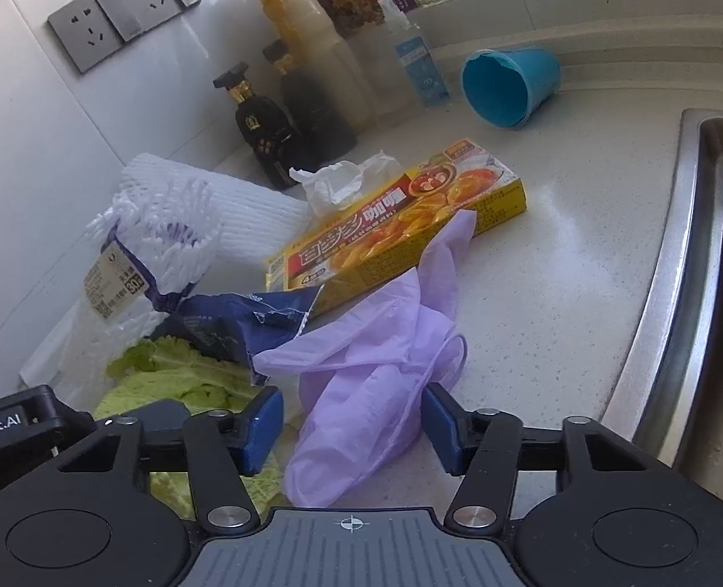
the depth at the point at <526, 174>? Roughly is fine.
about 26 cm
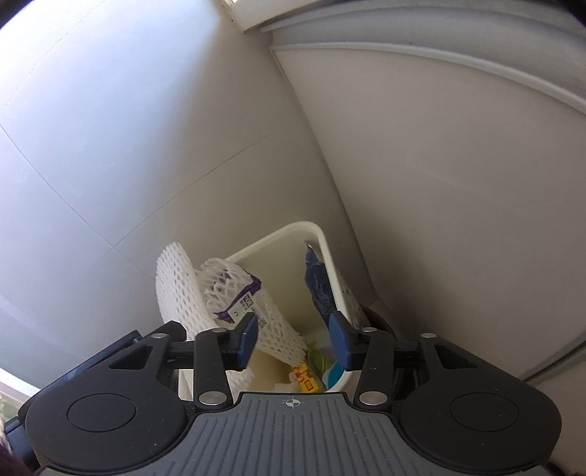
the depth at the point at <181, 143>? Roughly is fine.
about 33 cm
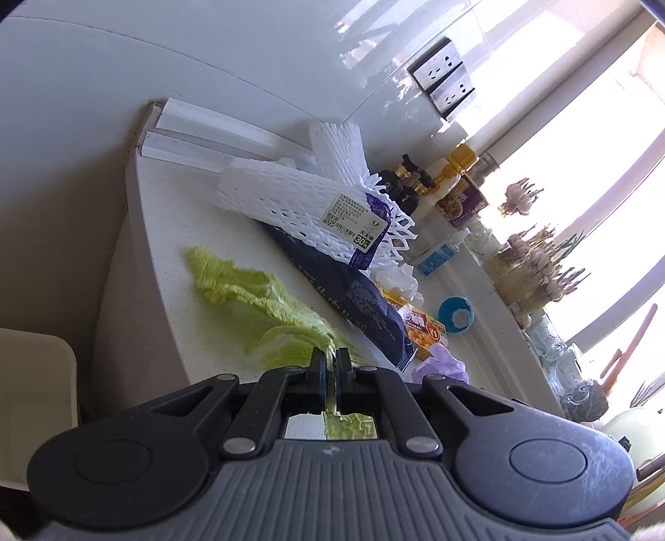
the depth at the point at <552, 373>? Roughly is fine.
about 51 cm
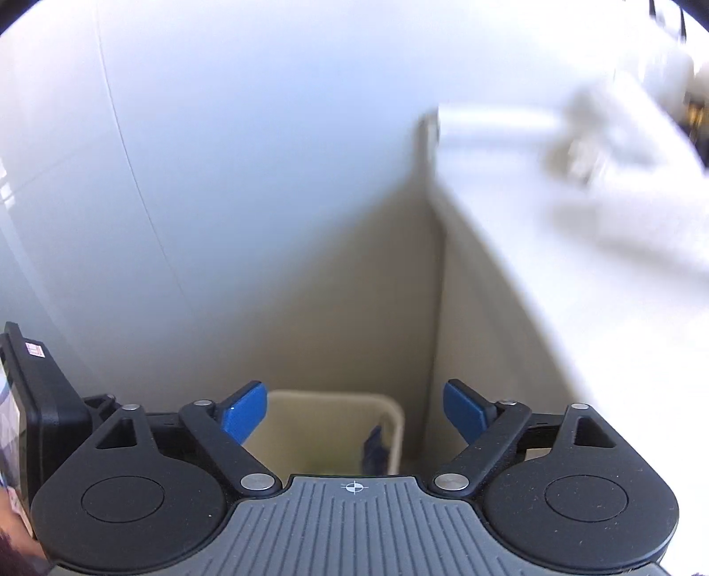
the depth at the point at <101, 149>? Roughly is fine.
about 25 cm
